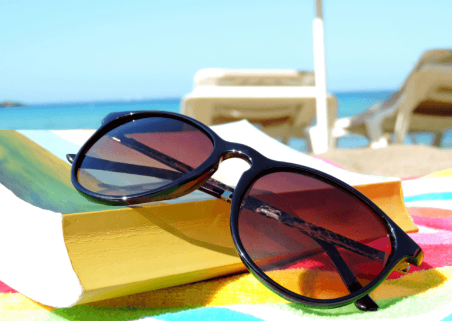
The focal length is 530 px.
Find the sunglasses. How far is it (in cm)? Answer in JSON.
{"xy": [264, 205], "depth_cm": 19.4}
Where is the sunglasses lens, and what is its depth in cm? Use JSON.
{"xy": [311, 235], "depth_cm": 18.8}
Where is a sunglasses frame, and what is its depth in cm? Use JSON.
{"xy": [245, 181], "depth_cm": 19.8}
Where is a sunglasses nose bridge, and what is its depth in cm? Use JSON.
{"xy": [236, 155], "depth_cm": 21.6}
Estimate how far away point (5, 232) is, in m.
0.174
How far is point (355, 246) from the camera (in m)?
0.186
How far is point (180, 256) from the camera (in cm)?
18.1
